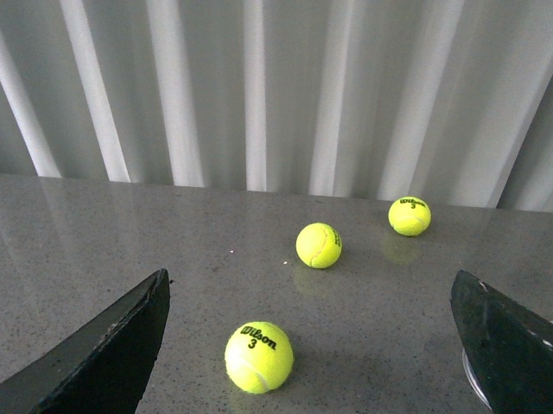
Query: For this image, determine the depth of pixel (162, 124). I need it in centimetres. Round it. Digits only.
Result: 68
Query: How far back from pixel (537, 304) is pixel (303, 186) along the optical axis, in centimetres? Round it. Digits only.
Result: 24
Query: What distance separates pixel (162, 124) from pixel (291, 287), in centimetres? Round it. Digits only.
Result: 42
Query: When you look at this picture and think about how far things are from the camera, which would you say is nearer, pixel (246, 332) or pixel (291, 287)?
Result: pixel (246, 332)
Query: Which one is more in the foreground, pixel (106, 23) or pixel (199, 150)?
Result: pixel (106, 23)
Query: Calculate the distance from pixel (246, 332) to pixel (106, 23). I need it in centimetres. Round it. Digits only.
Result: 55
